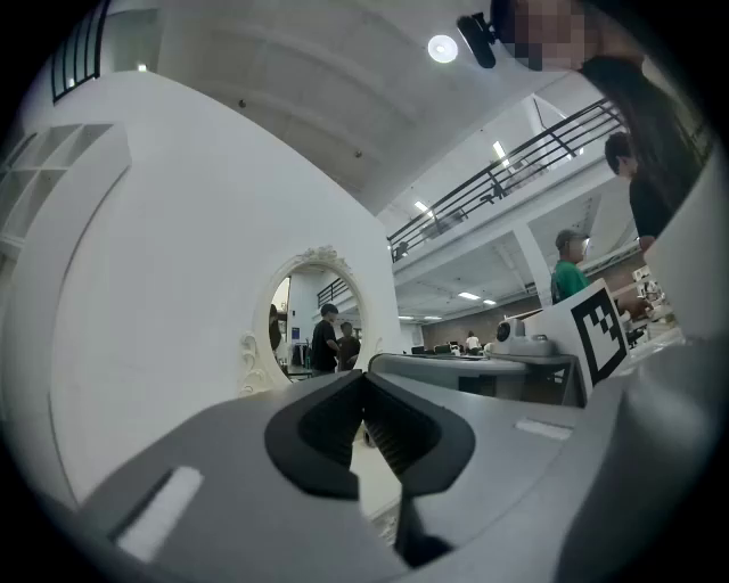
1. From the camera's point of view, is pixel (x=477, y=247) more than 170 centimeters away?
yes
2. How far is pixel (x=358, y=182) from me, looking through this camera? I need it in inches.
188.9 inches
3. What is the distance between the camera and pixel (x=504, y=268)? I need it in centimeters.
367.5 centimeters
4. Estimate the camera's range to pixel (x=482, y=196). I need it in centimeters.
306.4 centimeters
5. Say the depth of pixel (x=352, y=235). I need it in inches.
42.8 inches
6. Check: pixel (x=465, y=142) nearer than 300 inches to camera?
yes
